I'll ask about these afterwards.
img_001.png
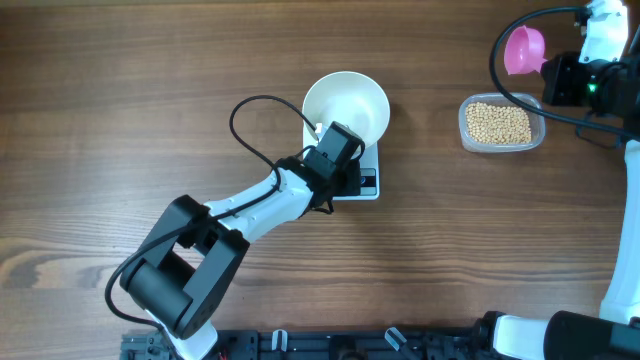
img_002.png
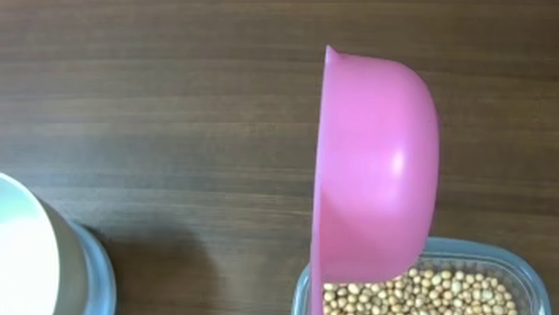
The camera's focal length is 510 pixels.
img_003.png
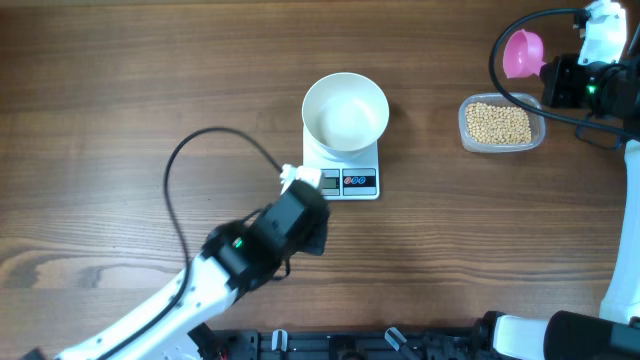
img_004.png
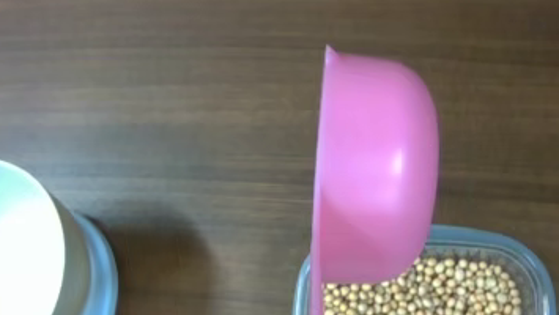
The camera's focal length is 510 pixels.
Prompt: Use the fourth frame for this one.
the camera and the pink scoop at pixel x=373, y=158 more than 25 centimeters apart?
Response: No.

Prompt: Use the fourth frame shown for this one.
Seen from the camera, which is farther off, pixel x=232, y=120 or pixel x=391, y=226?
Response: pixel x=232, y=120

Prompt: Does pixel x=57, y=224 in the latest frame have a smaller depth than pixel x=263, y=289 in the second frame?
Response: Yes.

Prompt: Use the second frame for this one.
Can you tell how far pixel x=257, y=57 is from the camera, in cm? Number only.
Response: 49.3

